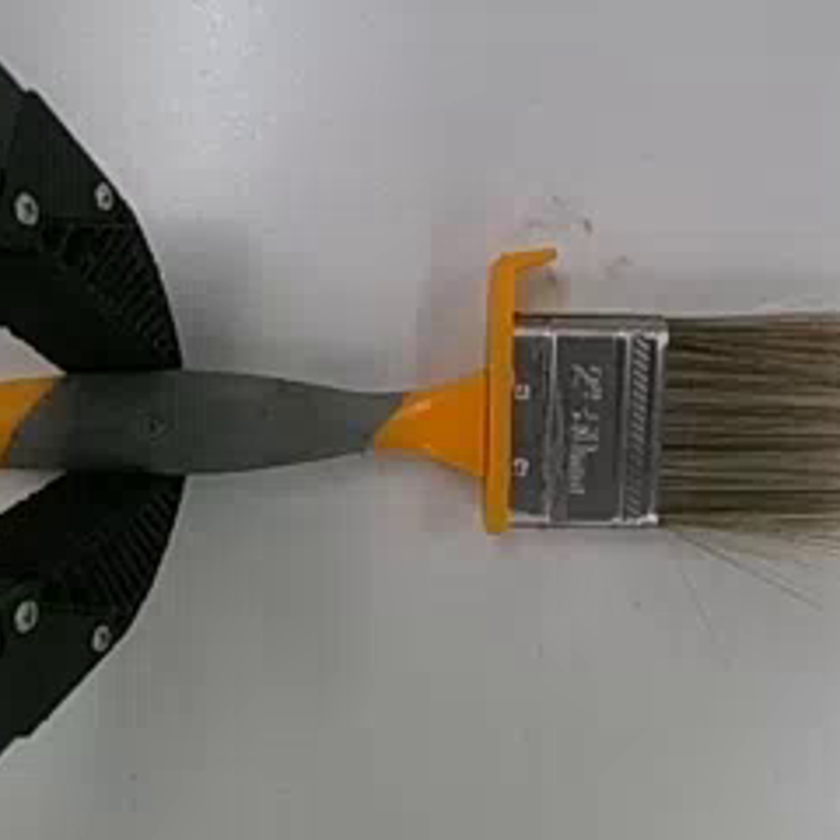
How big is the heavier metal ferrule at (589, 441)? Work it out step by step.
Actual span: about 4.7 cm
Edge pixels: (587, 528), (592, 318)
Span in the image = sqrt((592 - 587)^2 + (528 - 318)^2) = 210 px
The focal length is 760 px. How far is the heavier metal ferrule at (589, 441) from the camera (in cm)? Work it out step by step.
Depth = focal length * actual span / span in the image = 760 * 4.7 / 210 = 17.0 cm
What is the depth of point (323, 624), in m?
0.192
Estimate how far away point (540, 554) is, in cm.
19.1
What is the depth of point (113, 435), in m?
0.172
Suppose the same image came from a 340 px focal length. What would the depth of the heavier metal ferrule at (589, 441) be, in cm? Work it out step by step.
Depth = focal length * actual span / span in the image = 340 * 4.7 / 210 = 7.6 cm
